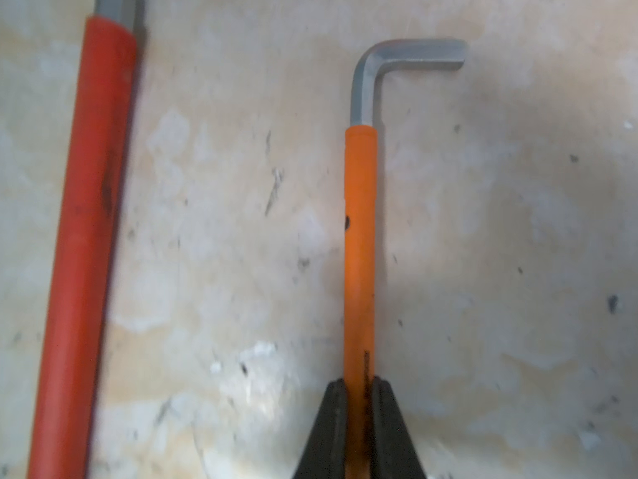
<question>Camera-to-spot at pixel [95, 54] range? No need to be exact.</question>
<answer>4 inches</answer>
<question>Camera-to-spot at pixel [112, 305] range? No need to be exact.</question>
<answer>4 inches</answer>
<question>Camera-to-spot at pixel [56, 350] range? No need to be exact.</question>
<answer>4 inches</answer>
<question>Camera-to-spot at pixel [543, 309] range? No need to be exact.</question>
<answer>4 inches</answer>
